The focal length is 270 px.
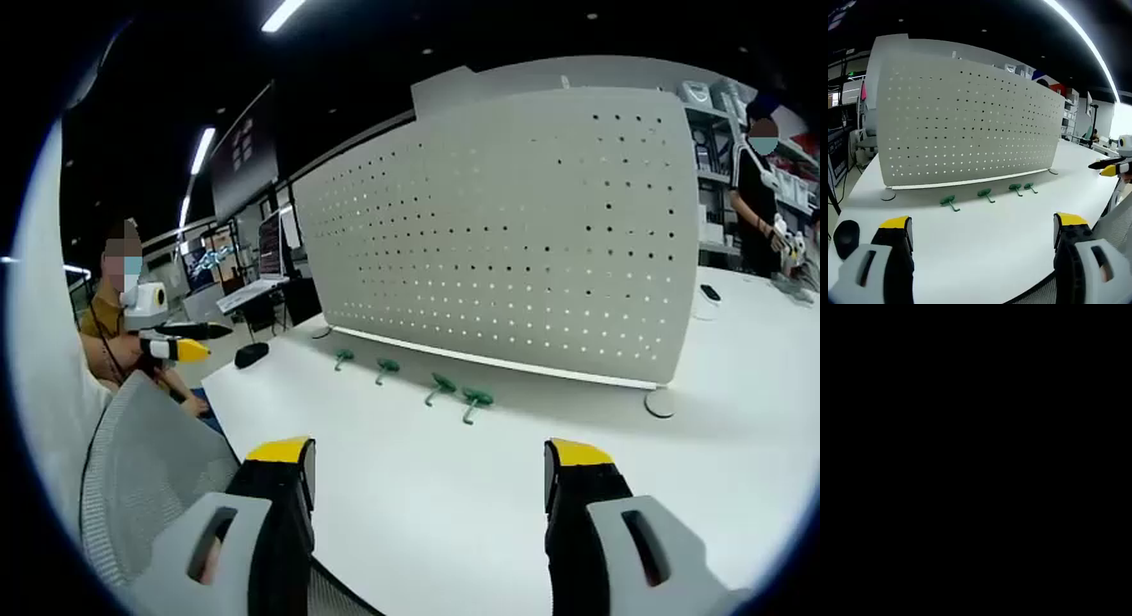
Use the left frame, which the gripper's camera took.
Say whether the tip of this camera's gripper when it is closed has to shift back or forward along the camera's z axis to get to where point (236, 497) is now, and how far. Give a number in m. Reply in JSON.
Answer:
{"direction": "back", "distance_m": 0.075}

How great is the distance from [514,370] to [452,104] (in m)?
2.988

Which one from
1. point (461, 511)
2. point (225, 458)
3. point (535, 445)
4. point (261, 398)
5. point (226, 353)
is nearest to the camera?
point (461, 511)

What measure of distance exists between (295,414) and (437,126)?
461mm

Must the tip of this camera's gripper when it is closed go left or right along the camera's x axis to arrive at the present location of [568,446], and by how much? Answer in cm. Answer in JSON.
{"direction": "right", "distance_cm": 4.5}

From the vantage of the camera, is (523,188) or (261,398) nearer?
(523,188)

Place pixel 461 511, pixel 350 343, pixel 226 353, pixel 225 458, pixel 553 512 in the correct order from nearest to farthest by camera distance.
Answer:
pixel 553 512 → pixel 461 511 → pixel 225 458 → pixel 350 343 → pixel 226 353

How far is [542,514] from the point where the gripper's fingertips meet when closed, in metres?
0.157

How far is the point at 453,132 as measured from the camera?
11.48 inches

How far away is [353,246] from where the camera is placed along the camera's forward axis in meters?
0.483

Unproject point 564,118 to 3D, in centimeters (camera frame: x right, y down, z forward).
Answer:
(15.3, -21.7, 21.0)

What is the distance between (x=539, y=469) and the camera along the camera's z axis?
8.68 inches

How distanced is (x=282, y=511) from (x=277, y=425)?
1.156 ft

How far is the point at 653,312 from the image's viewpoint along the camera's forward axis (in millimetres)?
238

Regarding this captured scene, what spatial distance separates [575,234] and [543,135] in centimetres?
12.0

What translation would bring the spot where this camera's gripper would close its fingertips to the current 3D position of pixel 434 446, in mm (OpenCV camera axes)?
(-1, 92, 151)

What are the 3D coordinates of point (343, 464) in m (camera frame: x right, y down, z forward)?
(-0.093, 0.170, 0.268)

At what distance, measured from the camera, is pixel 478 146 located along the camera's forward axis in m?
0.283

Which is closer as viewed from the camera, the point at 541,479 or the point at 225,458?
the point at 541,479

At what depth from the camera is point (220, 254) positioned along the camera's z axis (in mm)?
3419

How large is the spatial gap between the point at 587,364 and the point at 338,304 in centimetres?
50.6

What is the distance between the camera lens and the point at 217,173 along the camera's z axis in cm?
76.9

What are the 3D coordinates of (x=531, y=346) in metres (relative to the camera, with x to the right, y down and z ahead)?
(0.149, 0.042, 0.357)

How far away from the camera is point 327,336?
24.25 inches

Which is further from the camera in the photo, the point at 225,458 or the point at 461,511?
the point at 225,458

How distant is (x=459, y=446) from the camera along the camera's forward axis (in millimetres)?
273

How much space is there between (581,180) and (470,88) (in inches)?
115.02
